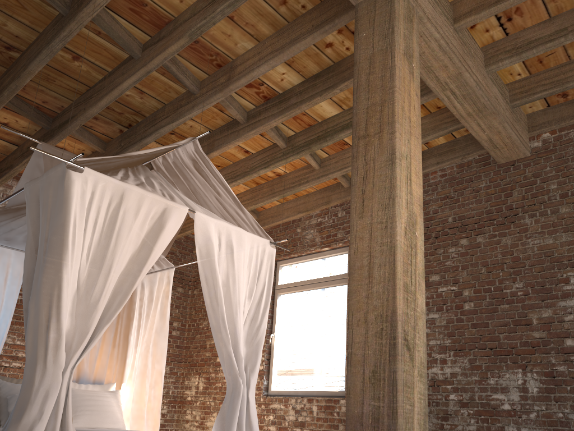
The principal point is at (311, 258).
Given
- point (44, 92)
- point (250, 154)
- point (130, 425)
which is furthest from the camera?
point (250, 154)

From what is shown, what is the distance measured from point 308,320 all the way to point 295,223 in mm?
1346

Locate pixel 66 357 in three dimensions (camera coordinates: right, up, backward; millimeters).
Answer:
(-1393, -565, -2814)

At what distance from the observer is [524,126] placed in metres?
4.68

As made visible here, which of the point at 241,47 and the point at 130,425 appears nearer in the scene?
the point at 241,47

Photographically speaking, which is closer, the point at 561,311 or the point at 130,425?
the point at 561,311

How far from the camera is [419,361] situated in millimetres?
2381

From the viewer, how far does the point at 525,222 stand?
468cm

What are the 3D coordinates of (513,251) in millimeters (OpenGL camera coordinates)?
(1914, 63, -4683)

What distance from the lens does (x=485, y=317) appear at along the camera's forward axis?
4698 millimetres

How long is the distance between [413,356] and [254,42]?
294 cm

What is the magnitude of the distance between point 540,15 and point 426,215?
2212 millimetres

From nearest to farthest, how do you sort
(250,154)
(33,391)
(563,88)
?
(33,391) < (563,88) < (250,154)

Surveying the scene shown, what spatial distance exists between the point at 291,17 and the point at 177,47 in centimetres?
89

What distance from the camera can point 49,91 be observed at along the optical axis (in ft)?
15.1

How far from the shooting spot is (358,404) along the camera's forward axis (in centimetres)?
230

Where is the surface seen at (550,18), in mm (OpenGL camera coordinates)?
(1786, 1799, -3709)

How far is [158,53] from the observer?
150 inches

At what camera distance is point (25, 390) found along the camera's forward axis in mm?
2643

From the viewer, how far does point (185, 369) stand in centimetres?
738

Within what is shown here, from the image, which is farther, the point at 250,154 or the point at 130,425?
the point at 250,154

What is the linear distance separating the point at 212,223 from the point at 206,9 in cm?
151

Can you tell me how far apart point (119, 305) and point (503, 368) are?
333 centimetres
